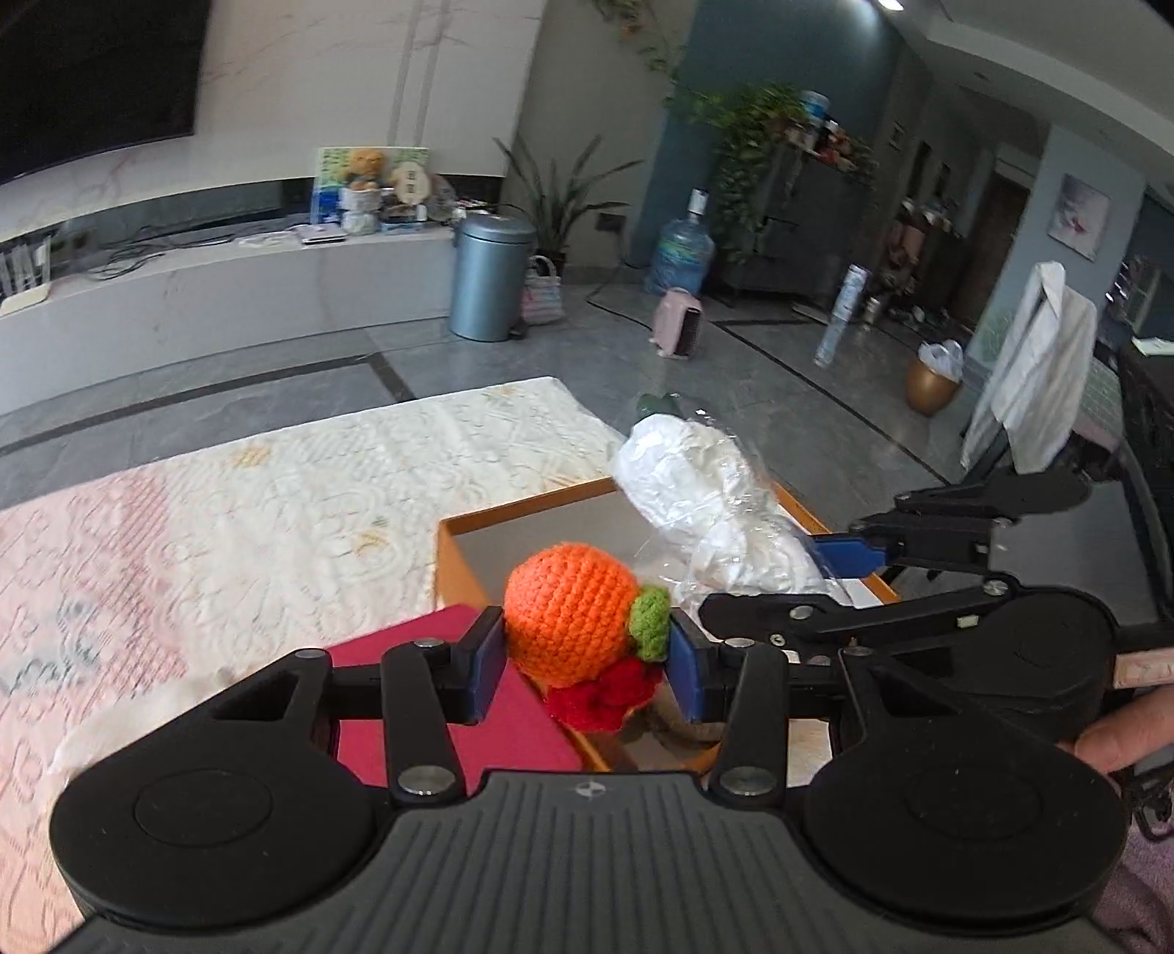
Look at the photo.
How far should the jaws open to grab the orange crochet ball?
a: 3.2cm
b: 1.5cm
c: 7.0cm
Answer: a: 3.2cm
